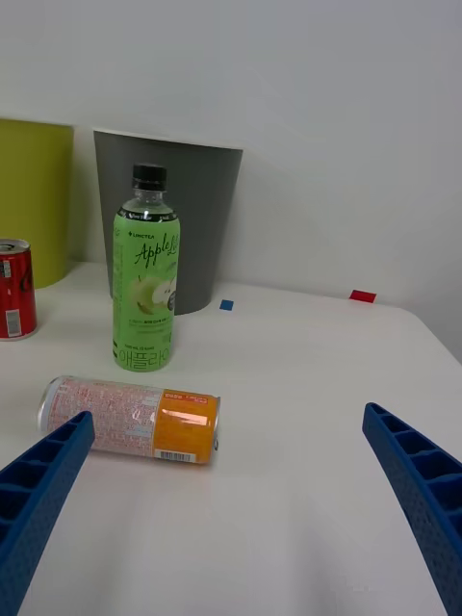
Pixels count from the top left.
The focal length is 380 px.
1. Compute the position of the green bottle relative to the camera in centimeters. Axis convention: x right, y down, z forward.
(-7.4, -6.3, 33.9)
